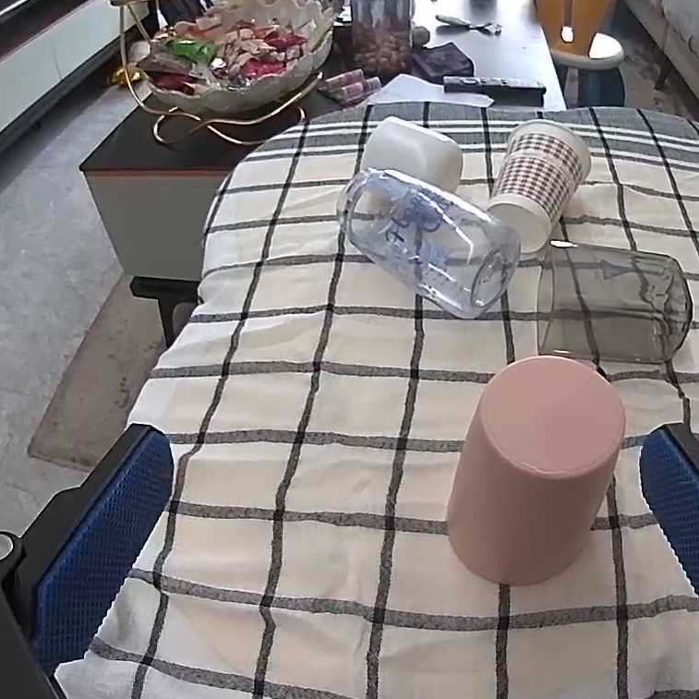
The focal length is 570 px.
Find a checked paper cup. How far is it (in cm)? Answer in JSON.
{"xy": [537, 184], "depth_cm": 41.1}
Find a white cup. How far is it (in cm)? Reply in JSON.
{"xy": [413, 153], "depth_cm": 43.6}
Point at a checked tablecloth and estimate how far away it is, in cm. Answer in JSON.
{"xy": [320, 380], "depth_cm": 34.7}
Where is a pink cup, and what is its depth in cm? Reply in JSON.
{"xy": [535, 465], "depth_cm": 19.0}
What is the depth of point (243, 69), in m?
0.72
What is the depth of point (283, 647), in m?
0.23
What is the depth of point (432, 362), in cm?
35.9
